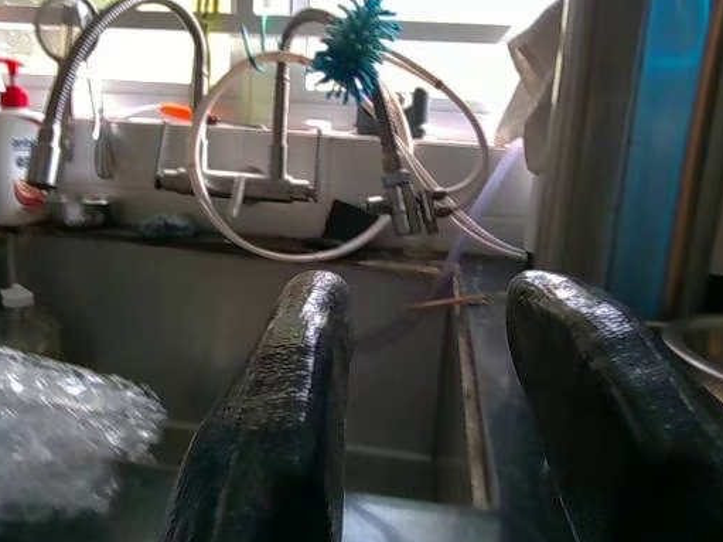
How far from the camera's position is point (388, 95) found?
463mm

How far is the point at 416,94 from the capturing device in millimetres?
645

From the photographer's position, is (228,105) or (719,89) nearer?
(719,89)

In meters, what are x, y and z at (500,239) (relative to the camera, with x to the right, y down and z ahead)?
(0.157, -0.036, 0.624)

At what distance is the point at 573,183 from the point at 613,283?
7.2 cm

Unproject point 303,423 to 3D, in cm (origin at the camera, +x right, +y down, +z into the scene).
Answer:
(-0.6, 1.6, 6.0)

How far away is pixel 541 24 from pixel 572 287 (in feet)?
1.562

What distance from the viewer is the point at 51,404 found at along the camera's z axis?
198 mm

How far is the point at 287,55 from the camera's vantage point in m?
0.588

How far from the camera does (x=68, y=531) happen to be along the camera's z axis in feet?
0.553

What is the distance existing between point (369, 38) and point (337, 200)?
0.772 ft

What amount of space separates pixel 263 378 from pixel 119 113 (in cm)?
73.0

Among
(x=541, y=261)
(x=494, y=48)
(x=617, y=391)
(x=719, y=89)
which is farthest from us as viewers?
(x=494, y=48)

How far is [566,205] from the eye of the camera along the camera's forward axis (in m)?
0.374

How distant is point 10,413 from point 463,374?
228 mm

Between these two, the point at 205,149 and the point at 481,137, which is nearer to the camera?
the point at 481,137

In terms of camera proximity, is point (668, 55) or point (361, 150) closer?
point (668, 55)

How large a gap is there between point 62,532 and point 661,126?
367 mm

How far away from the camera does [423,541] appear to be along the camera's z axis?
0.603 feet

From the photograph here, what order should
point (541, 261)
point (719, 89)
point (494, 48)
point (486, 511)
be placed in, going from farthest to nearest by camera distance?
point (494, 48) → point (541, 261) → point (719, 89) → point (486, 511)

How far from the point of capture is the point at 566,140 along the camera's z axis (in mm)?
370

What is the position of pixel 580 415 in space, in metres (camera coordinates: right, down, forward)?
(0.028, 0.018, 0.071)

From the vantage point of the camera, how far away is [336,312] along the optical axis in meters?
0.085
